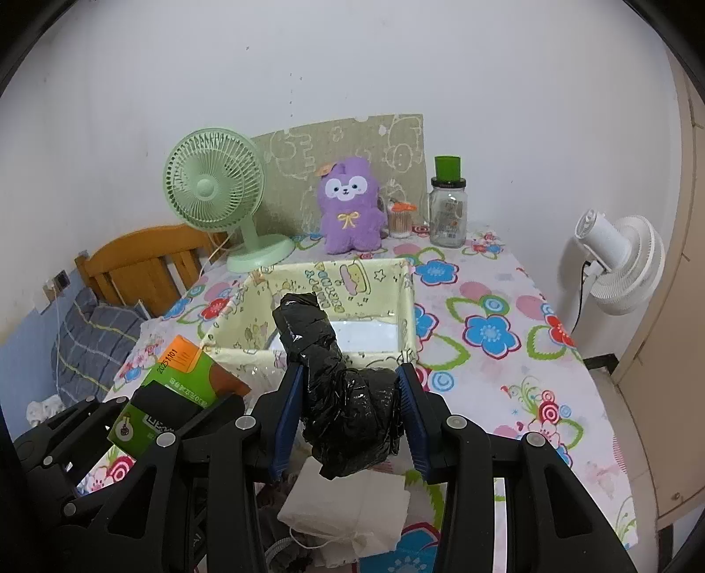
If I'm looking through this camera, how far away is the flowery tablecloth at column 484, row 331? Around 32.7 cm
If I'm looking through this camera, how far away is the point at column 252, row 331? Around 31.1 cm
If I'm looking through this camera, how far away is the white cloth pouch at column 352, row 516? Around 14.6 cm
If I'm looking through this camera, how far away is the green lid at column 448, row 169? Around 44.7 cm
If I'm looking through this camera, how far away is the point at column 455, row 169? Around 44.2 cm
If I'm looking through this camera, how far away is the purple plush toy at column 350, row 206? Around 53.0 cm
